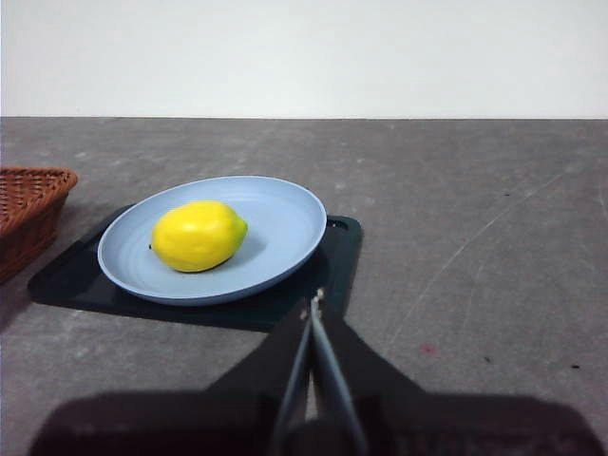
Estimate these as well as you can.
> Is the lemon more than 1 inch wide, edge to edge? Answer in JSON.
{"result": true}
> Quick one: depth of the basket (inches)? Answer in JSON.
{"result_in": 15}
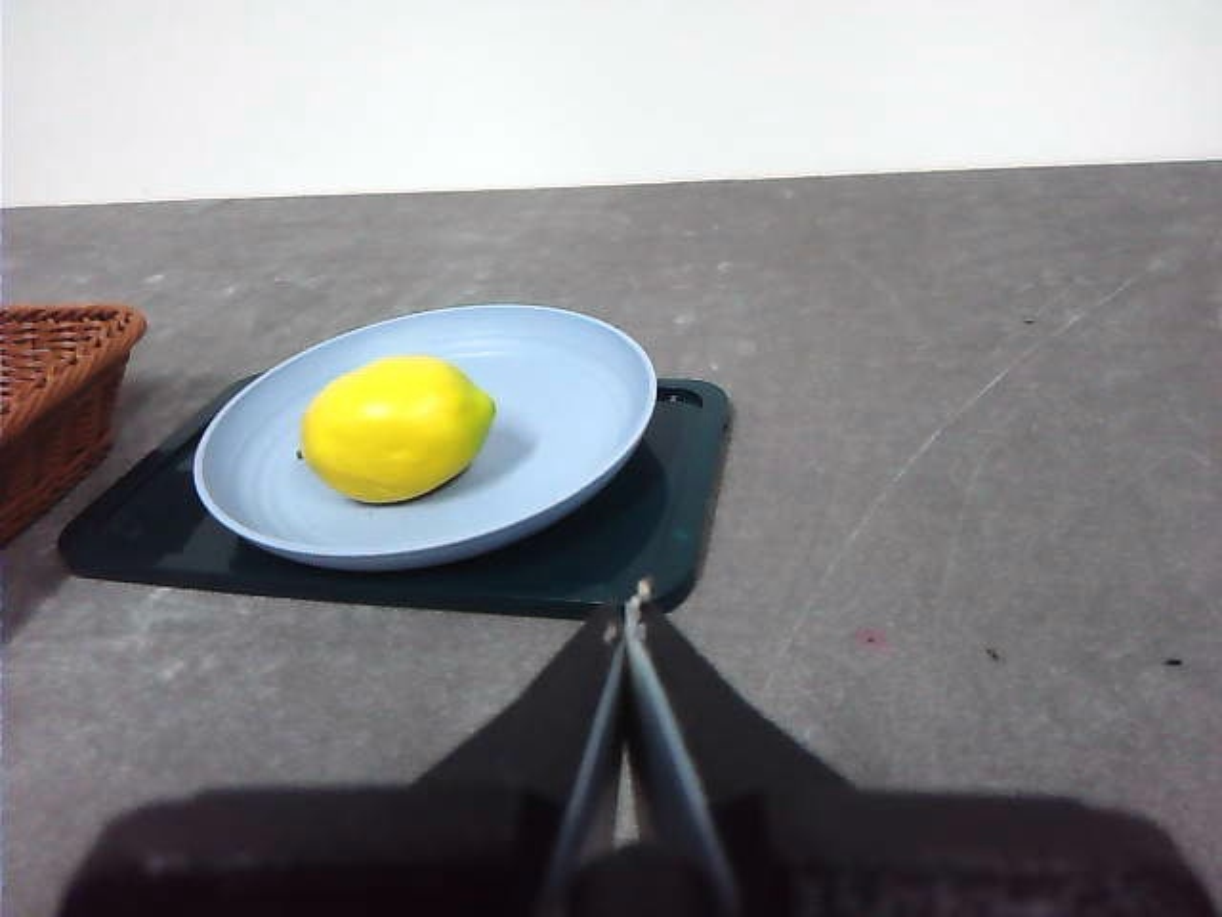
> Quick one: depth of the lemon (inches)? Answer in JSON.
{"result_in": 13}
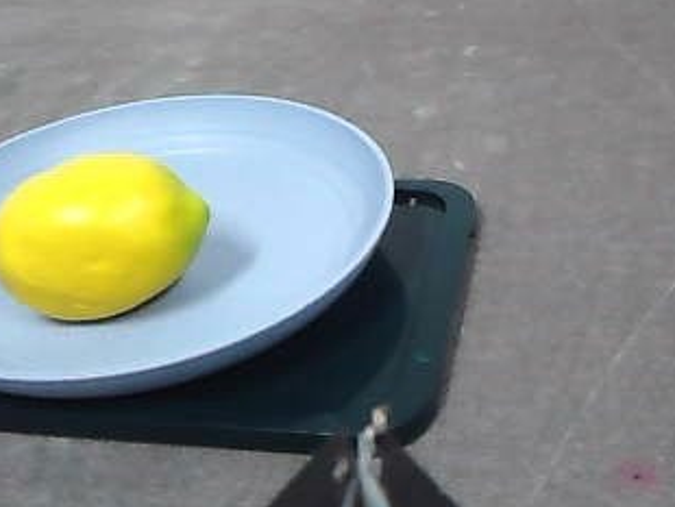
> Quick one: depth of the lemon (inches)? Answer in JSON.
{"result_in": 13}
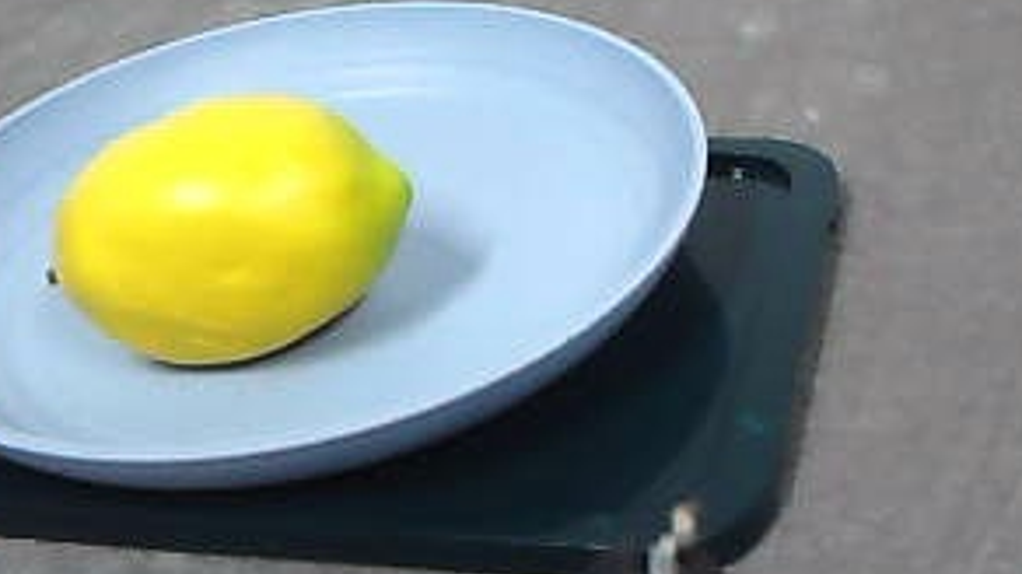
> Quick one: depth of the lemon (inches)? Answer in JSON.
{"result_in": 13}
